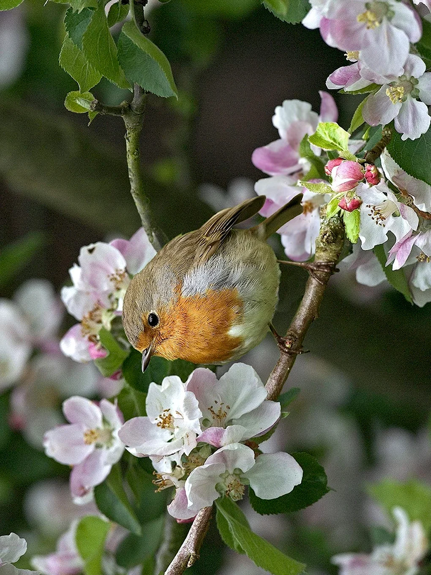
How long is the apple blossom at [236, 477] physically? 2.1 in.
the european robin broader than 1.1 in
Return a boolean. True
The european robin or the apple blossom at [236, 477]: which one is farther away from the camera? The european robin.
